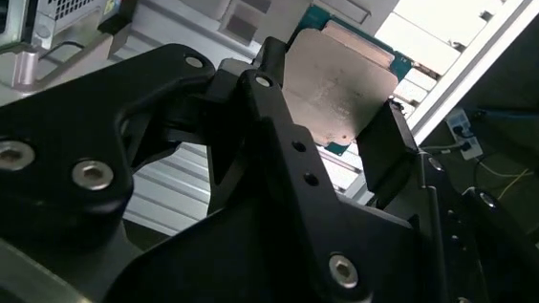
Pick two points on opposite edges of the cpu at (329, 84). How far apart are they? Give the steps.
Physical span ≈ 4.1 cm
Edges: (286, 60), (377, 110)
Apparent span = √((377 − 286)² + (110 − 60)²) = 104 px
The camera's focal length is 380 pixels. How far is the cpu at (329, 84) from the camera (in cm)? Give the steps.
Distance from the camera = focal length × physical span ÷ apparent span = 380 × 4.1 ÷ 104 = 15.0 cm
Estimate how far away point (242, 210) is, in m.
0.074
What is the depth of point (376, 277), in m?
0.072
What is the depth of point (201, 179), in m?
0.514
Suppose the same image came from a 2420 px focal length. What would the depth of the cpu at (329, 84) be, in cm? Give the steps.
Distance from the camera = focal length × physical span ÷ apparent span = 2420 × 4.1 ÷ 104 = 95.4 cm
